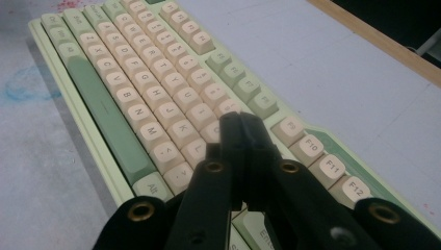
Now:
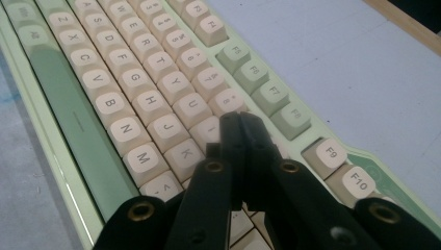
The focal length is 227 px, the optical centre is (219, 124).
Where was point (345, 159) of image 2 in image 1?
[302, 130]
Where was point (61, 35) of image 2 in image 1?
[90, 49]
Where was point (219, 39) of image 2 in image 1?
[208, 49]
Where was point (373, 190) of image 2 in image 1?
[323, 151]
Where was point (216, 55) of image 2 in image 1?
[206, 61]
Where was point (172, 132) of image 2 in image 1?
[172, 114]
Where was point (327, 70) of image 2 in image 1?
[299, 73]
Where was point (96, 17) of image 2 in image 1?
[114, 35]
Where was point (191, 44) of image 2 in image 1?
[186, 53]
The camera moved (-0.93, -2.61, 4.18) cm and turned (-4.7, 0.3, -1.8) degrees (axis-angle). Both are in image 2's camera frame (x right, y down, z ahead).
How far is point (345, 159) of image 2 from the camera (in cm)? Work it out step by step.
In image 1: (302, 130)
Lens distortion: small
Corrected for the turn = (302, 130) rotated by (4.7, -0.3, 1.8) degrees = (301, 114)
Shift in y = 114 − 159 = -45 px
Pixels from centre = 114 − 124 = -10 px
Depth = (focal length × move down − pixels from centre × move ahead) / shift = (227 × (-2.61) − (-10) × 4.18) / (-45) = (-592.47 − (-41.8)) / (-45) = -550.67 / (-45) = 12.2 cm
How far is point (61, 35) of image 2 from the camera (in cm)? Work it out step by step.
In image 1: (90, 49)
Lens distortion: small
Corrected for the turn = (90, 49) rotated by (4.7, -0.3, 1.8) degrees = (87, 23)
Shift in x = 87 − 61 = 26 px
Pixels from centre = 87 − 219 = -132 px
Depth = (focal length × move right − pixels from centre × move ahead) / shift = (227 × (-0.93) − (-132) × 4.18) / 26 = (-211.11 − (-551.76)) / 26 = 340.65 / 26 = 13.1 cm
